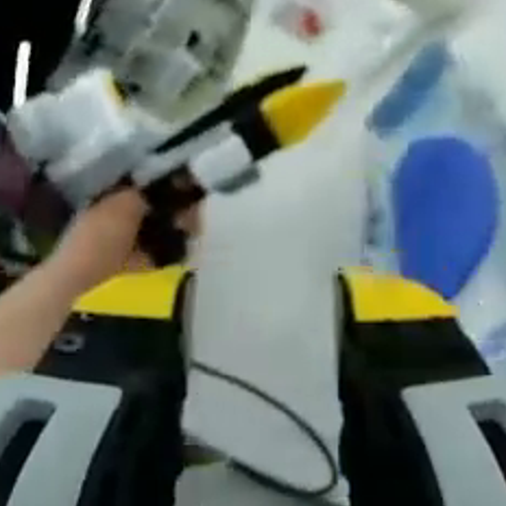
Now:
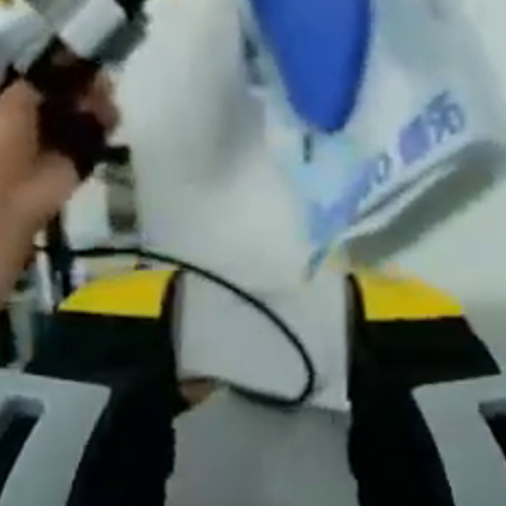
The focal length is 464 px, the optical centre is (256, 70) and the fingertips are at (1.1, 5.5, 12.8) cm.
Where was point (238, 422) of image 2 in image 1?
[258, 502]
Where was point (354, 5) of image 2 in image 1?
[484, 226]
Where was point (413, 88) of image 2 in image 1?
[505, 305]
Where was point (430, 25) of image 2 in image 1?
out of view
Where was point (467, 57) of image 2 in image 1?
out of view
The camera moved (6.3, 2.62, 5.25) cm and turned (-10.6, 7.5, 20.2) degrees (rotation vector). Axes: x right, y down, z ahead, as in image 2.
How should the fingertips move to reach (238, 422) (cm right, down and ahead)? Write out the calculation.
In image 1: (258, 502)
Lens distortion: too large to triangulate
Depth ≈ 25.1 cm
Right of the camera ≈ -1.2 cm
Down from the camera ≈ 24.2 cm
Offset = (right, down, depth) - fingertips = (-1.2, 24.2, 25.1) - (1.1, 5.5, 12.8) = (-2.3, 18.7, 12.3) cm
Is that point where the fingertips would close? no
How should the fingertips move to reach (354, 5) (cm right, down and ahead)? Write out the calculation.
In image 1: (484, 226)
Lens distortion: too large to triangulate
Depth ≈ 17.7 cm
Right of the camera = (x - centre x) × depth / focal length = (354 - 256) × 17.7 / 464 = 3.7 cm
Down from the camera = (y - centre y) × depth / focal length = (5 - 70) × 17.7 / 464 = -2.5 cm
Offset = (right, down, depth) - fingertips = (3.7, -2.5, 17.7) - (1.1, 5.5, 12.8) = (2.6, -8.0, 4.9) cm
Is that point where the fingertips would close? no
